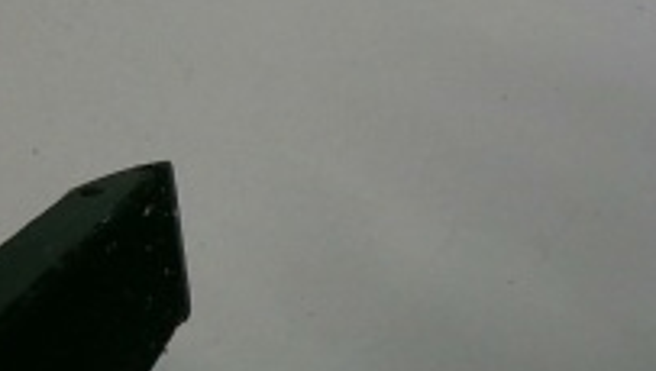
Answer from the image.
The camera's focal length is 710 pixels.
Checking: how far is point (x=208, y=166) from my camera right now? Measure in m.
0.159 m from the camera.
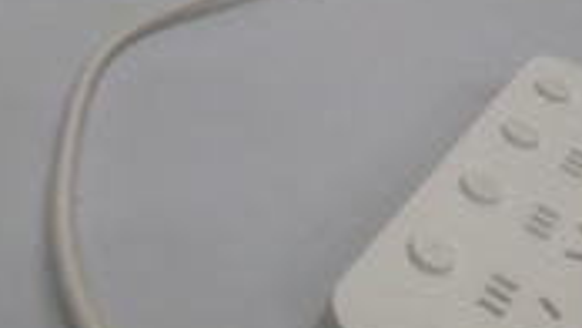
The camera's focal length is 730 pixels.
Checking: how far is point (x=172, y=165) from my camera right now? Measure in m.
0.279 m from the camera.
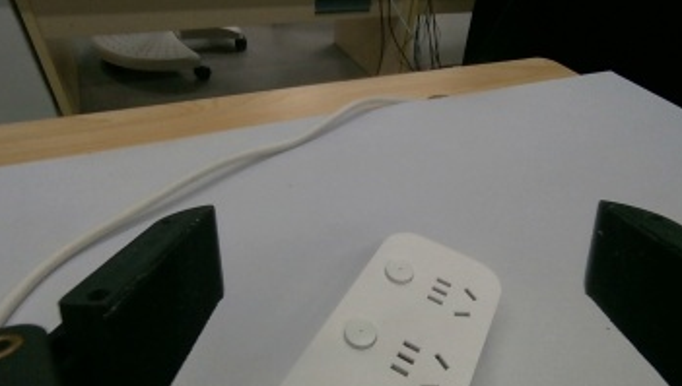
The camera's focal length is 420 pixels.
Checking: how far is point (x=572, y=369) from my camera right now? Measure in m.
0.212 m from the camera.
